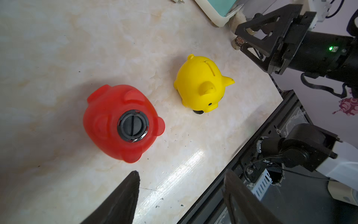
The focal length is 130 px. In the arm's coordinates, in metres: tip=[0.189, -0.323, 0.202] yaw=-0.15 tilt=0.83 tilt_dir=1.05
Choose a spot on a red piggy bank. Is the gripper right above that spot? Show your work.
Red piggy bank: at (120, 124)
Spot straight below the gripper: (146, 158)
Gap right in the picture ~ -0.052 m
Gap up in the picture ~ 0.050 m
Picture right, in the arm's axes = (cos(yaw), sin(yaw)) = (cos(-0.15), sin(-0.15)) = (0.989, -0.149)
Picture up, in the arm's axes = (-sin(yaw), cos(yaw)) = (0.149, 0.989)
Move = gap right * picture right + gap up * picture up = -0.052 * (0.989, -0.149) + 0.050 * (0.149, 0.989) = (-0.044, 0.057) m
Target = tip + move = (0.189, -0.323) + (-0.044, 0.057) = (0.145, -0.266) m
Distance to move = sqrt((-0.044)**2 + 0.057**2) = 0.072 m
Lined up (within 0.02 m)? 0.072 >= 0.02, so no
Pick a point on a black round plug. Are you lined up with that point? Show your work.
Black round plug: at (133, 126)
Spot straight below the gripper: (146, 158)
Gap right in the picture ~ -0.035 m
Gap up in the picture ~ 0.050 m
Picture right, in the arm's axes = (cos(yaw), sin(yaw)) = (cos(-0.15), sin(-0.15)) = (0.989, -0.149)
Picture up, in the arm's axes = (-sin(yaw), cos(yaw)) = (0.149, 0.989)
Move = gap right * picture right + gap up * picture up = -0.035 * (0.989, -0.149) + 0.050 * (0.149, 0.989) = (-0.027, 0.055) m
Target = tip + move = (0.189, -0.323) + (-0.027, 0.055) = (0.162, -0.268) m
Distance to move = sqrt((-0.027)**2 + 0.055**2) = 0.061 m
Lined up (within 0.02 m)? 0.061 >= 0.02, so no
